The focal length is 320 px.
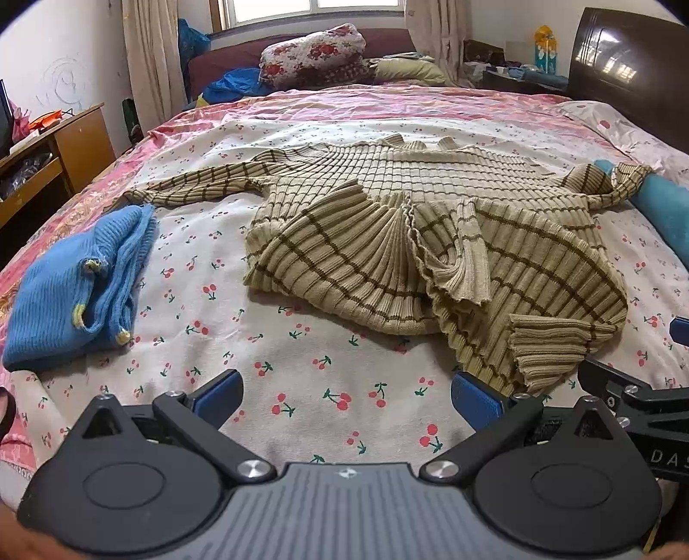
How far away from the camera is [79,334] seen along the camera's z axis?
192mm

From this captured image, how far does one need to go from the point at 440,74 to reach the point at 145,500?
1940 mm

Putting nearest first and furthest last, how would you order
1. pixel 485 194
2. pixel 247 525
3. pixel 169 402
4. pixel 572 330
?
pixel 247 525 → pixel 169 402 → pixel 572 330 → pixel 485 194

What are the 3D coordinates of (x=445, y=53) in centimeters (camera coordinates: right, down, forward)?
(65.6, -165.6, 161.5)

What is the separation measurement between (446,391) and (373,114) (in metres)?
0.708

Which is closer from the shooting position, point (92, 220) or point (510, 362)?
point (510, 362)

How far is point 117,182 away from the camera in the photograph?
54.6 cm

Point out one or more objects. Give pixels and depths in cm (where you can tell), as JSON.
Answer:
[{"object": "wooden desk", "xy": [56, 151]}, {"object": "cherry-print bedsheet", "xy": [302, 379], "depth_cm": 18.6}, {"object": "folded blue knit garment", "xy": [78, 297], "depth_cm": 19.9}]

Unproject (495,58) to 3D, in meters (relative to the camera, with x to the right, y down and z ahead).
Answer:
(1.000, -1.626, 1.533)

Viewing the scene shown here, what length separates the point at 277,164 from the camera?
0.398m

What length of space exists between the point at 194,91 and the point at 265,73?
74.7 centimetres

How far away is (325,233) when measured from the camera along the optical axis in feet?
0.748

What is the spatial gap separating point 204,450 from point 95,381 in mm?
219

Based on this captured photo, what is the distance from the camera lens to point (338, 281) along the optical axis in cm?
21.0

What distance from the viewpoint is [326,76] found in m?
1.483

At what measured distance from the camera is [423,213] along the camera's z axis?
0.263 metres

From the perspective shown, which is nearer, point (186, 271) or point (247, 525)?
point (247, 525)

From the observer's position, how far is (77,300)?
7.81 inches
